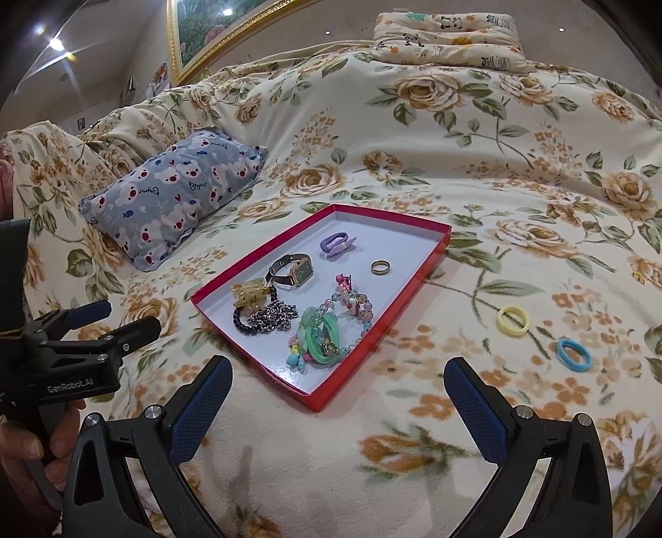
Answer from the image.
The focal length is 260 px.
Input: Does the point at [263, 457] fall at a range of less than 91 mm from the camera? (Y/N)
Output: N.
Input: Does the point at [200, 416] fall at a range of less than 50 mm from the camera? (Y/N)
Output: N.
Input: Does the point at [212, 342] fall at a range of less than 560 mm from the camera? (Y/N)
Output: Y.
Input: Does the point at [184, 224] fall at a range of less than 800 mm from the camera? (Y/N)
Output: Y.
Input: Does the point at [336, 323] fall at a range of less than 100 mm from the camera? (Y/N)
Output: N.
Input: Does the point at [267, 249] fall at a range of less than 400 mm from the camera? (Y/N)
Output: Y.
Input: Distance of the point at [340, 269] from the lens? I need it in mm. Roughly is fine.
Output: Around 308 mm.
